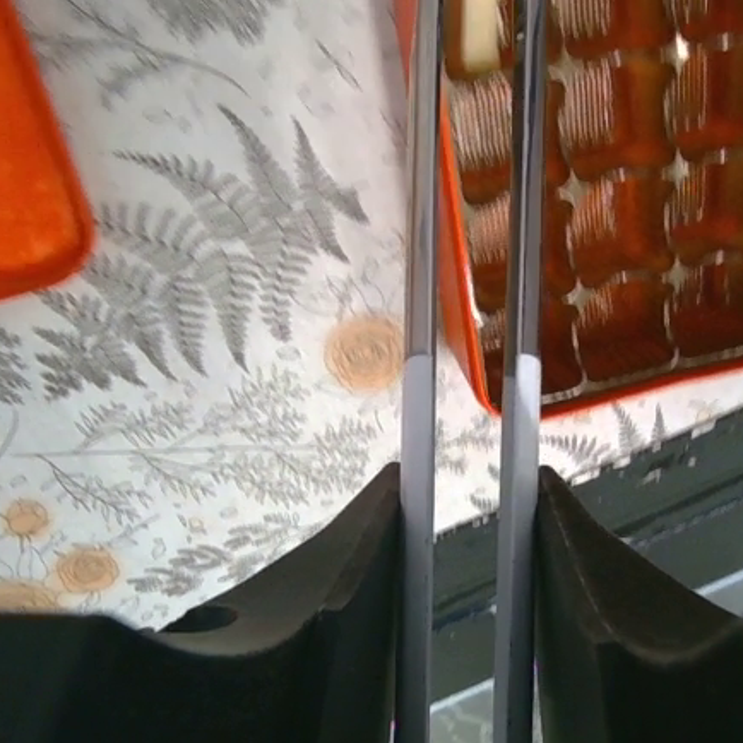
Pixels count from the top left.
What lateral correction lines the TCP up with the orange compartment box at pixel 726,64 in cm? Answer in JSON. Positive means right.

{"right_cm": 9.6}

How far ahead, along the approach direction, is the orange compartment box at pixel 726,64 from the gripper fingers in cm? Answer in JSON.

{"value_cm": 19.1}

